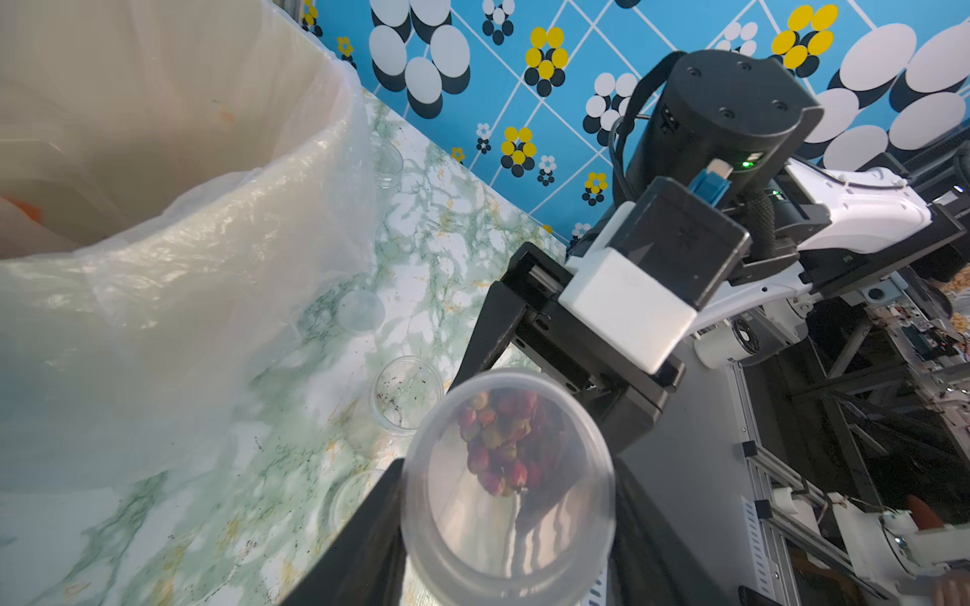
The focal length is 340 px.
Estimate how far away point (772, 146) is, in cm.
14.4
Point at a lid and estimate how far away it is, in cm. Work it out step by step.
Position in the image: (470, 522)
Endpoints: (404, 487), (614, 487)
Span in pixels = 614 - 404 = 210 px
Physical span: about 5.1 cm
Depth = focal length * physical span / span in pixels = 340 * 5.1 / 210 = 8.3 cm
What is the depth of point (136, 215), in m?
0.296
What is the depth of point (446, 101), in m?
0.701
